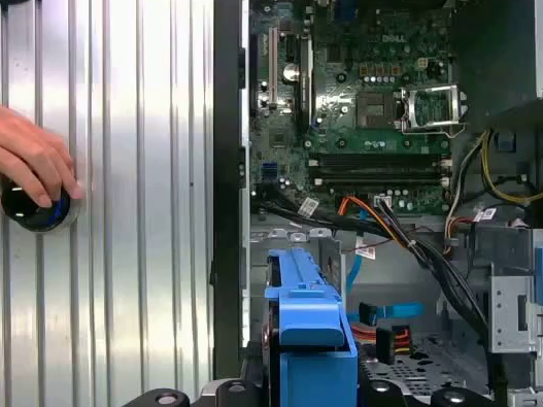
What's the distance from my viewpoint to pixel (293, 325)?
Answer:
Close to 11.2 cm.
